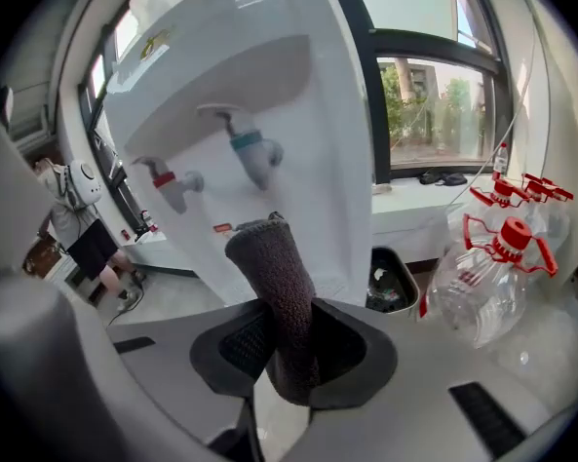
Can you see the bin? Reply YES or NO.
YES.
Give the pixel coordinates of the red tap.
(172, 182)
Who's closer to the camera, the spot at (274, 272) or the spot at (364, 290)?
The spot at (274, 272).
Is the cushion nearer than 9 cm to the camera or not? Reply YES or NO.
Cushion not found.
What's the depth to the spot at (357, 209)?
13.9 cm.
